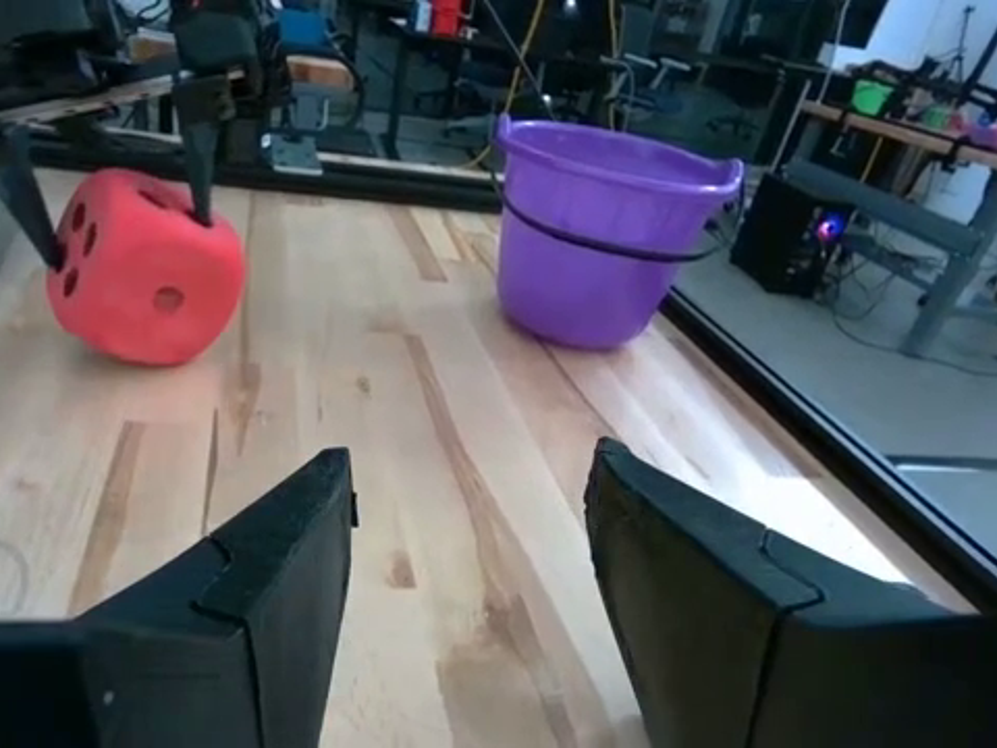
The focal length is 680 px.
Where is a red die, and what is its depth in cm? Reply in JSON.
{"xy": [144, 287], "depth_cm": 35.0}
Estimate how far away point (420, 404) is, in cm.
39.9
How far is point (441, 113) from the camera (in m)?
4.28
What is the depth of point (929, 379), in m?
2.66
